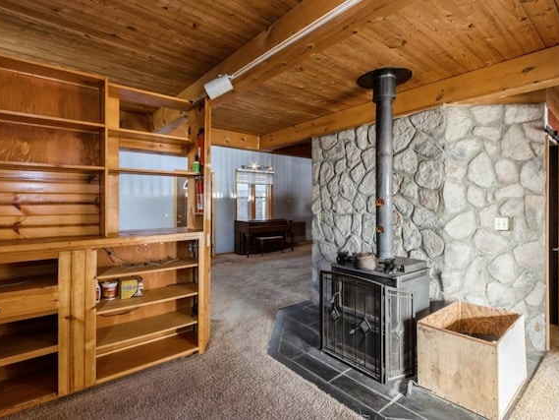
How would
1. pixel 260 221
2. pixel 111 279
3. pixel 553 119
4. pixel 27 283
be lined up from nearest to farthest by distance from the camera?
pixel 27 283 < pixel 111 279 < pixel 553 119 < pixel 260 221

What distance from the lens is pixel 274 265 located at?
623cm

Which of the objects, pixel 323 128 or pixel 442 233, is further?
pixel 323 128

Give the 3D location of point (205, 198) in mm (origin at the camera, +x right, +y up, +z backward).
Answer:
(-623, 99, -2565)

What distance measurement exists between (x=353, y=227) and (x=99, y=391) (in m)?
2.69

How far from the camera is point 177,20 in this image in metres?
1.79

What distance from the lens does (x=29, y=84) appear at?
2.11m

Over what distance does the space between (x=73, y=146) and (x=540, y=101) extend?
3.65 meters

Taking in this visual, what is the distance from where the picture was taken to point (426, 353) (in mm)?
2042

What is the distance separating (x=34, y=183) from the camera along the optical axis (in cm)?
214

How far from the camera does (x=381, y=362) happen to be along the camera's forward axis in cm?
215

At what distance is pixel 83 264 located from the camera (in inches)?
76.9

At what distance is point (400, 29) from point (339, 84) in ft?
2.87

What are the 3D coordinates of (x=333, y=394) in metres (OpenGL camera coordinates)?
(0.35, -1.21, -2.03)

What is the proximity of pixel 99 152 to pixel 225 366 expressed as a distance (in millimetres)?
1916

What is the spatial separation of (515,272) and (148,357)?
3.03 m

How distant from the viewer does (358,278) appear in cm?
228

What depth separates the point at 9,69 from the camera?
2.02 m

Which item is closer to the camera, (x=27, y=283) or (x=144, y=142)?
(x=27, y=283)

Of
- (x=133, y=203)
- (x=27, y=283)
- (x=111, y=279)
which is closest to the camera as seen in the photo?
(x=27, y=283)

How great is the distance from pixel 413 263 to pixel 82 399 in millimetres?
2459

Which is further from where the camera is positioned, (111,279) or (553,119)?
(553,119)

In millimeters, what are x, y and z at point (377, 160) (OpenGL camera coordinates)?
(785, 395, -2488)
